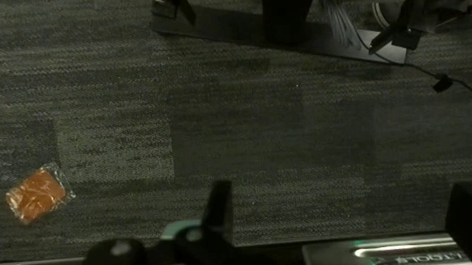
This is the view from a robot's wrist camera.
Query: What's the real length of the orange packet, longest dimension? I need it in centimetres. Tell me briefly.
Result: 18.9 cm or so.
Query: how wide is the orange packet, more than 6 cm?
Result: yes
